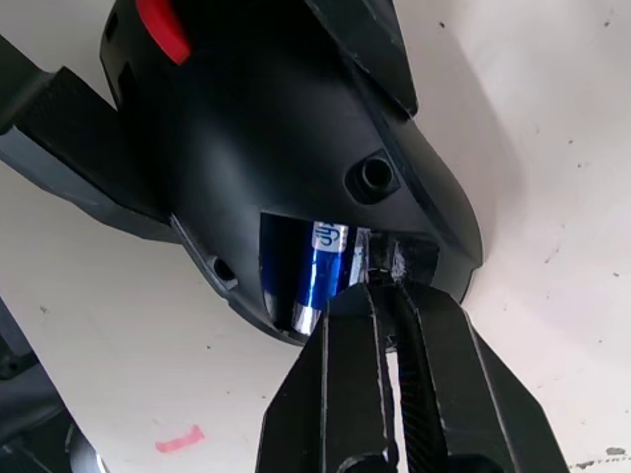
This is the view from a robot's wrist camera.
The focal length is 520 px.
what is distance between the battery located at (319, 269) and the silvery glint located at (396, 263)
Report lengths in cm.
That's roughly 1.7 cm.
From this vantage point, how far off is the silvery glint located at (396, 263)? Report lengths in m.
0.107 m.
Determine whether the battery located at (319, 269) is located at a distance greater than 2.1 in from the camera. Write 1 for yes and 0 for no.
1
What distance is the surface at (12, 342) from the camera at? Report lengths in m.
Approximately 0.307 m.
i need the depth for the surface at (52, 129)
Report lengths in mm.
Approximately 105 mm.
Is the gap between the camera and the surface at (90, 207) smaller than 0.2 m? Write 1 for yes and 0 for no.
1
